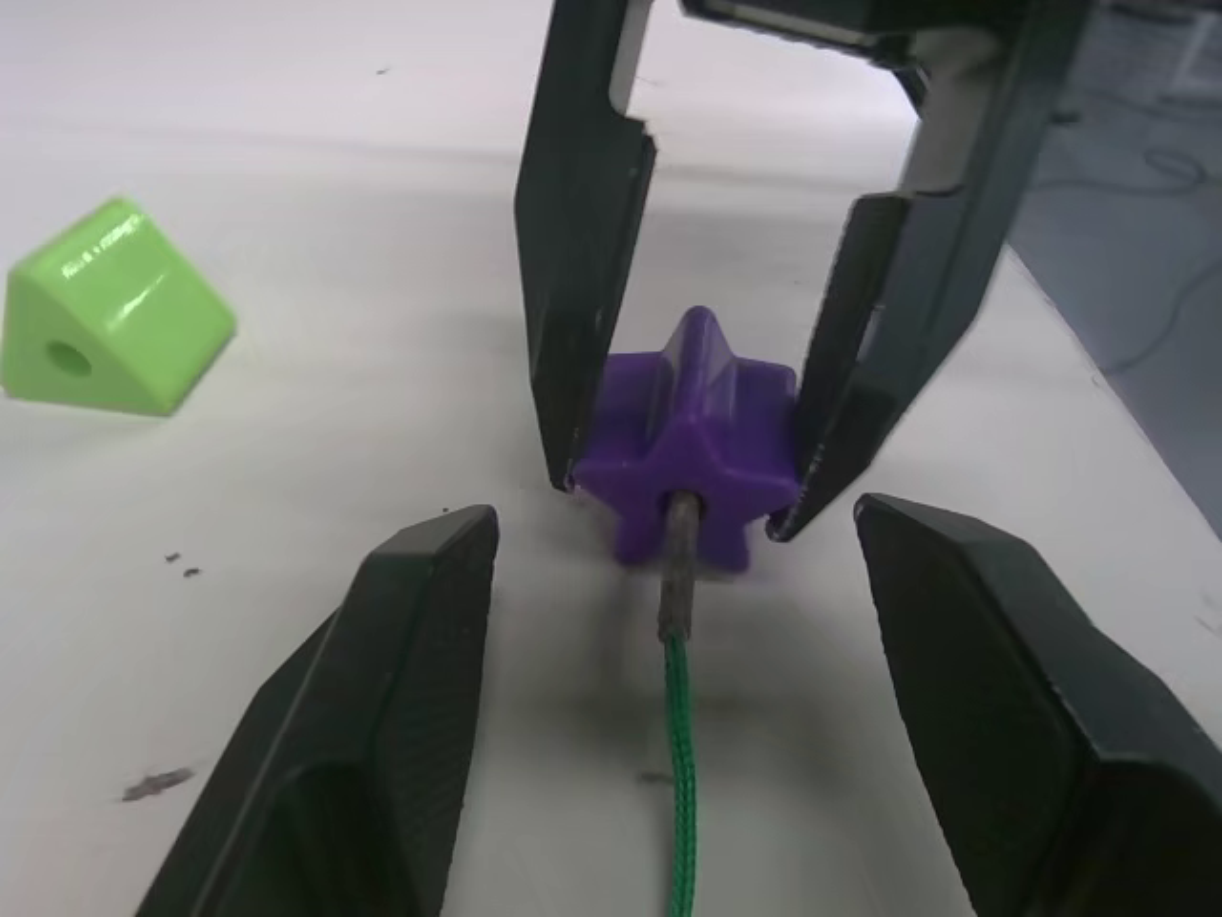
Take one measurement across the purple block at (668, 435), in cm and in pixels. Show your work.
Actual span ≈ 2.8 cm
Opposite edges: (593, 430), (789, 444)
Apparent span = √((789 - 593)² + (444 - 430)²) = 196 px
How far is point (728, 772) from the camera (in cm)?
9.6
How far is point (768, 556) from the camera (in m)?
0.12
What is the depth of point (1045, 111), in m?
0.09
